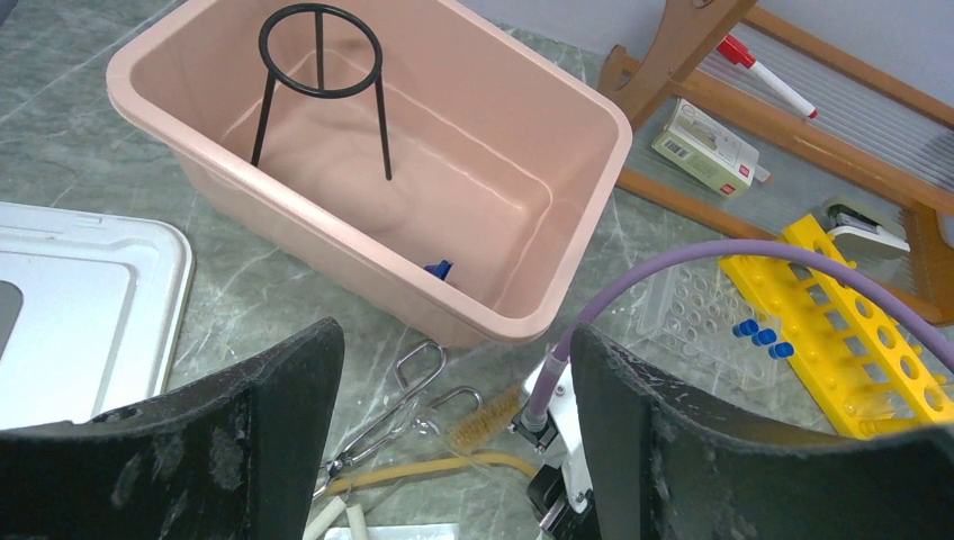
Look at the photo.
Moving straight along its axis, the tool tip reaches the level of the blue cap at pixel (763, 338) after 14 centimetres.
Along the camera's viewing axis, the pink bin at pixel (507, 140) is 43 centimetres out.
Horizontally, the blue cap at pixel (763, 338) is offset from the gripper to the right.
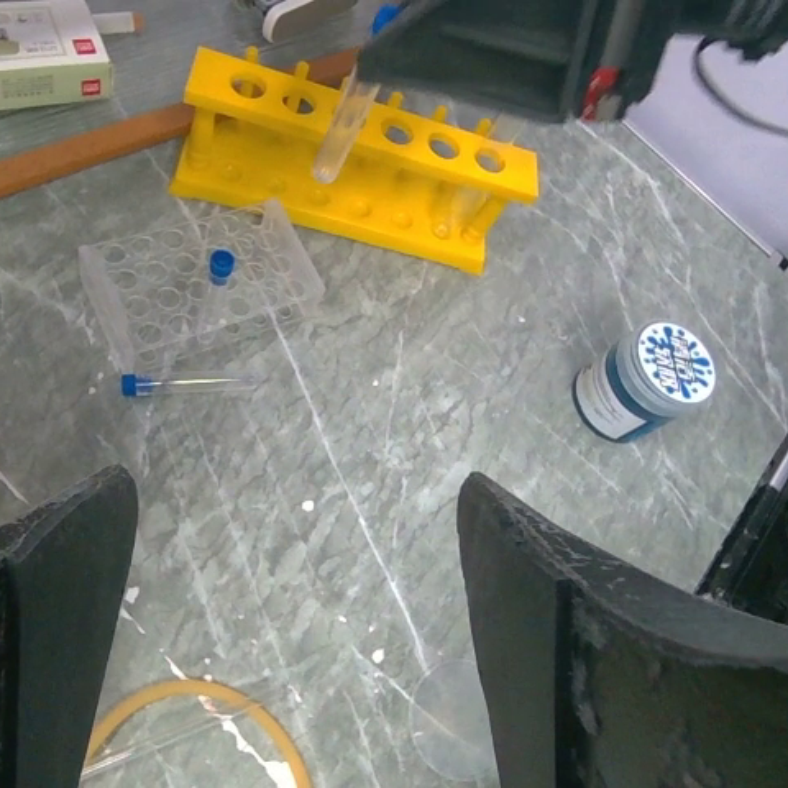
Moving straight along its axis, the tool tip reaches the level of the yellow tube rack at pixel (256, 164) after 36 centimetres.
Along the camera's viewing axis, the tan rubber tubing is 37 centimetres out.
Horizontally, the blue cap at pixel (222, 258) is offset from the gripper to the left.
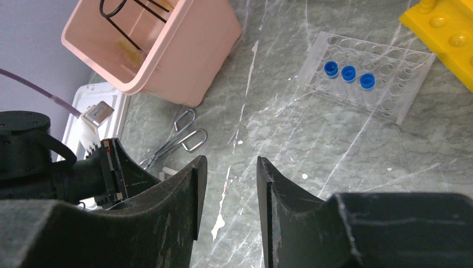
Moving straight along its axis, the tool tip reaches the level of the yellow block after 19 centimetres.
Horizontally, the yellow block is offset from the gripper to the right.
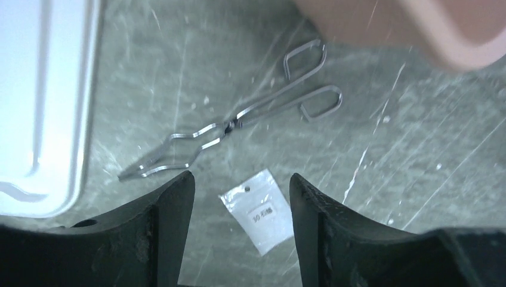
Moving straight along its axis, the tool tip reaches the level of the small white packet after 5 centimetres.
